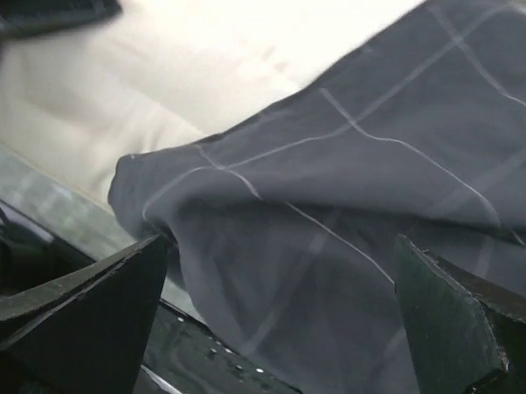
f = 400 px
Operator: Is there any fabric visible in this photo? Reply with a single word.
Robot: Yes
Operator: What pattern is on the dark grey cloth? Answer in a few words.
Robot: A grid of pale lines
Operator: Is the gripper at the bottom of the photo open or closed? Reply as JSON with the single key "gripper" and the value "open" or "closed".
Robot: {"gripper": "open"}
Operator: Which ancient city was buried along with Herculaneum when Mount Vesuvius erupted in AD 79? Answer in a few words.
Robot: Pompeii
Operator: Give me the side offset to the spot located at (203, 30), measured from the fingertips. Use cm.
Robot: left: 5.7 cm
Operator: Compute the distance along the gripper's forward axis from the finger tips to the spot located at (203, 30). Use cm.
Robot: 18.3 cm
